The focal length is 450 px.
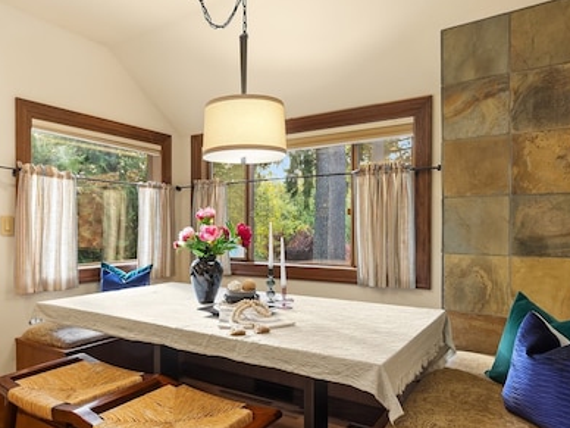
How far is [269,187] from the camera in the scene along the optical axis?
147 inches

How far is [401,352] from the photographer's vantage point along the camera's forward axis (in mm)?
1498

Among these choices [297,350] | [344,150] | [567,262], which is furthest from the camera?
[344,150]

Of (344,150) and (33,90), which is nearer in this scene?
(33,90)

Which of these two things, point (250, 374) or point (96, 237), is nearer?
point (250, 374)

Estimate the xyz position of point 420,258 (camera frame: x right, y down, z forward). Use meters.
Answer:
(0.87, 0.30, 3.03)

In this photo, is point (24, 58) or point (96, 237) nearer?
point (24, 58)

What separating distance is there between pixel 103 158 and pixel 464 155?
104 inches

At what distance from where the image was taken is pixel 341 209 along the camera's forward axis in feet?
11.3

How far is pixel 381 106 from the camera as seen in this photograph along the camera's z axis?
3.19 metres

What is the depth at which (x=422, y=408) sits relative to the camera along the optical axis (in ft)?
5.38

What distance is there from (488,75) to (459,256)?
1053 millimetres

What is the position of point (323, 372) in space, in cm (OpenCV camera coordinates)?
(12, 50, 140)

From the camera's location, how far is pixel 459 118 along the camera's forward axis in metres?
2.87

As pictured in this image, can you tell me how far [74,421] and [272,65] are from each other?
2623 millimetres

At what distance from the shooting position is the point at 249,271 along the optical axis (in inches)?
148

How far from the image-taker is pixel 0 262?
2.62m

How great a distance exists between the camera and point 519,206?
2.66 meters

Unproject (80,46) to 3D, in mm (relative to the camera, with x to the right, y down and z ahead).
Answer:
(-1512, -1224, 3235)

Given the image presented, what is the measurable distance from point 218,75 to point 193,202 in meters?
1.14

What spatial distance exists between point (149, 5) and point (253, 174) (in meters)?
1.48

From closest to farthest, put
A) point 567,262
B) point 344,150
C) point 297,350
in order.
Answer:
point 297,350 → point 567,262 → point 344,150

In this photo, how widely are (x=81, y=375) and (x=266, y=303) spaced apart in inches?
37.6
